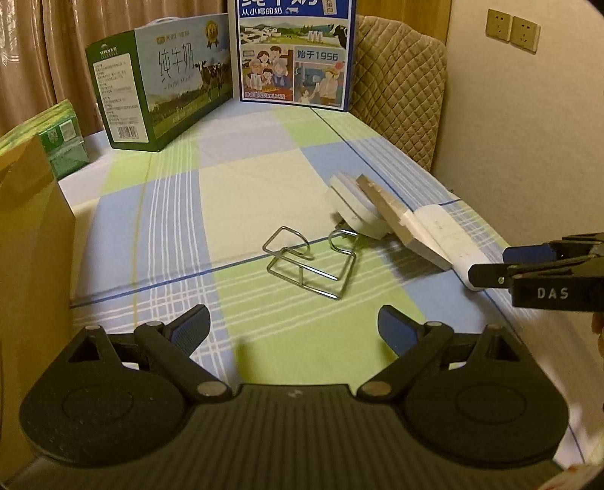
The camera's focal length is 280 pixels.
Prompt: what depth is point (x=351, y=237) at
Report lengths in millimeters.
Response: around 271 millimeters

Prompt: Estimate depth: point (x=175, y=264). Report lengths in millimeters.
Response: around 242 millimeters

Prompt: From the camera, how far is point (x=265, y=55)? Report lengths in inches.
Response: around 18.0 inches

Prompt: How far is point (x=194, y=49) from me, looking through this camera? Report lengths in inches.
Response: around 15.1 inches

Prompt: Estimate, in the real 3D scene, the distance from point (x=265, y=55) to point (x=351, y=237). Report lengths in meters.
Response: around 0.413 meters

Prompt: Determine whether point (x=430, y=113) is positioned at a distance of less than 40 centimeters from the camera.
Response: no

